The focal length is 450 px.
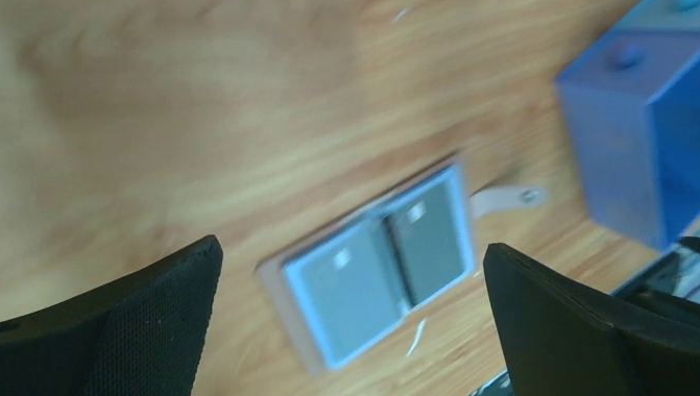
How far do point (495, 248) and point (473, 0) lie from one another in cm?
19.6

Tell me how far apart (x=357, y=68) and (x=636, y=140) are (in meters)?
0.208

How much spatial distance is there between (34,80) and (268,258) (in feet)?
0.471

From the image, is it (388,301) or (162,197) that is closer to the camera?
(162,197)

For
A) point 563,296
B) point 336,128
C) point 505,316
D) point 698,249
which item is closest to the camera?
point 563,296

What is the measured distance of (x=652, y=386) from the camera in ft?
0.215

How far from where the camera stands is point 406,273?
12.38 inches

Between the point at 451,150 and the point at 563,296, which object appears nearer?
the point at 563,296

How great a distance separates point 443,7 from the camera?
0.269 meters

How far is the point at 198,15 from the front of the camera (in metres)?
0.204

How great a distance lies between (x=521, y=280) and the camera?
0.384 feet

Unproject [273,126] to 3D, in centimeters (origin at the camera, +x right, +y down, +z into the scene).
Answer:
(-4.1, -3.8, 24.1)

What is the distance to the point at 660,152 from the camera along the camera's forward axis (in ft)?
1.288

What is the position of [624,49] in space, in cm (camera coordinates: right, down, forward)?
(19.4, -10.5, 31.2)

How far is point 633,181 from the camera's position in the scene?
0.341 meters

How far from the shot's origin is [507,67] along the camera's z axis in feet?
1.021

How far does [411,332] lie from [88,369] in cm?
30.4

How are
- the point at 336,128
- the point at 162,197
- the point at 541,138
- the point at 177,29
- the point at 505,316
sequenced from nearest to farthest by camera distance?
the point at 505,316 < the point at 177,29 < the point at 162,197 < the point at 336,128 < the point at 541,138

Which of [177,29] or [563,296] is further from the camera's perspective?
[177,29]

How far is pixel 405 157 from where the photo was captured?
0.961 feet

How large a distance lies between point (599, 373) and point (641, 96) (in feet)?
0.881

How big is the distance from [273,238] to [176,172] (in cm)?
6.8

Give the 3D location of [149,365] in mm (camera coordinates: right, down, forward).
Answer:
(-44, 37, 100)
